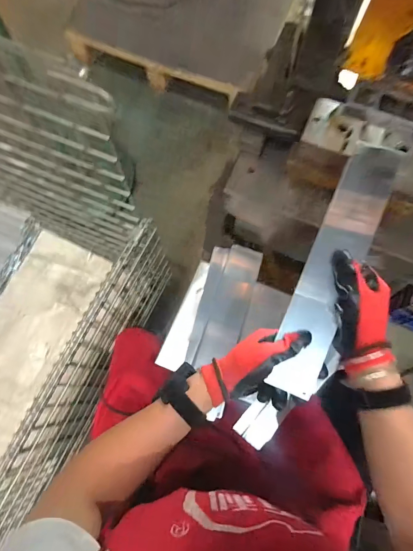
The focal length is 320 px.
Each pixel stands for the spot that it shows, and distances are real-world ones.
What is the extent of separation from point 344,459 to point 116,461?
0.34m

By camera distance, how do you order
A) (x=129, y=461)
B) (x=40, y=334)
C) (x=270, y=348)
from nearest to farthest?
(x=129, y=461) → (x=270, y=348) → (x=40, y=334)

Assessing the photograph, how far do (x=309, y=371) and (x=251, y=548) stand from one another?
0.672 ft

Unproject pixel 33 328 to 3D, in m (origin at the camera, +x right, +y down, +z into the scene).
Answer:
(-0.561, 0.179, 1.005)

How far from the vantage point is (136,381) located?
22.09 inches

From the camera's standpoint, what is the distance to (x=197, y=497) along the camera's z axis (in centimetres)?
26.7

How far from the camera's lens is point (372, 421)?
349 millimetres

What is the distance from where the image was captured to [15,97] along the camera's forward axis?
0.55 metres

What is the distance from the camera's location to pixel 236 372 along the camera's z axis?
1.177 feet

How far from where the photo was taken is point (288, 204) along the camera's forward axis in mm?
529

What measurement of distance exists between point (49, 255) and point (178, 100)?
80.9 cm

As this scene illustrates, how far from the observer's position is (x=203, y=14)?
1.36 meters

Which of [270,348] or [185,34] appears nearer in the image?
[270,348]

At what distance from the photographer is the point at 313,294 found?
1.303 feet

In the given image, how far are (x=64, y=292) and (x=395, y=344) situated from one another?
3.731 ft

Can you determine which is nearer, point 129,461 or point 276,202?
point 129,461

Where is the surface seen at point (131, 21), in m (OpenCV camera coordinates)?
(-0.282, -0.913, 1.348)

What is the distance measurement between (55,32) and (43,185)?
132.5cm

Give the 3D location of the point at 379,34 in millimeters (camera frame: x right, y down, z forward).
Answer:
(151, -204, 321)

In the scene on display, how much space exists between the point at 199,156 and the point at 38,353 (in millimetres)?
929

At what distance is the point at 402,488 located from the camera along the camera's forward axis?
0.30 meters

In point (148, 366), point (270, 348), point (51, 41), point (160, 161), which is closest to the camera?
point (270, 348)

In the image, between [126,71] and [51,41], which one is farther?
[51,41]
